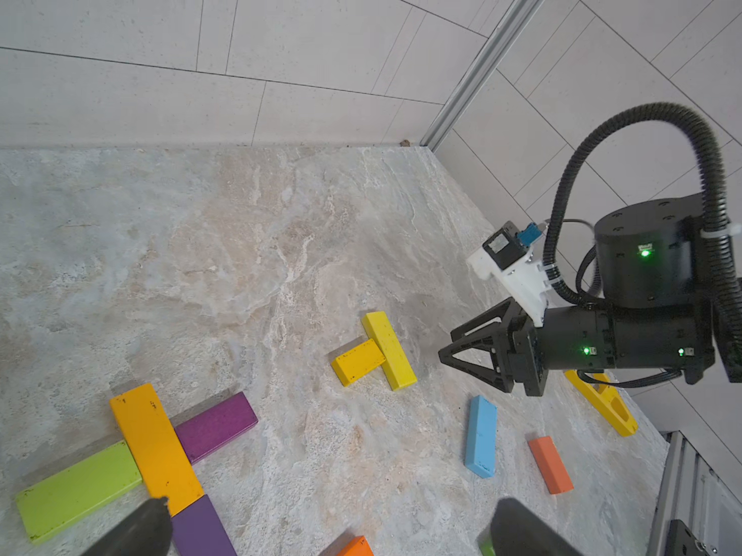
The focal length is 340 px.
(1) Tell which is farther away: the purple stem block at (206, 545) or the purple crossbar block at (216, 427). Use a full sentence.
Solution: Comparing how far the purple stem block at (206, 545) and the purple crossbar block at (216, 427) are from the camera, the farther is the purple crossbar block.
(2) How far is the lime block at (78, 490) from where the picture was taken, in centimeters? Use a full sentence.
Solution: Measured from the camera, the lime block at (78, 490) is 20.8 cm away.
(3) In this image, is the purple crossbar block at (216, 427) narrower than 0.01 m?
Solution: no
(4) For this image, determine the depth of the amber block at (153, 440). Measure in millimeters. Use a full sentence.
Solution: Looking through the camera, the amber block at (153, 440) is about 238 mm away.
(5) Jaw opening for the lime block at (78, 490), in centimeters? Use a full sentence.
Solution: The real width of the lime block at (78, 490) is roughly 3.0 cm.
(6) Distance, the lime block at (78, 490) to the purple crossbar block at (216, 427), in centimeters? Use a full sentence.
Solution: The 3D distance between the lime block at (78, 490) and the purple crossbar block at (216, 427) comes to 8.8 cm.
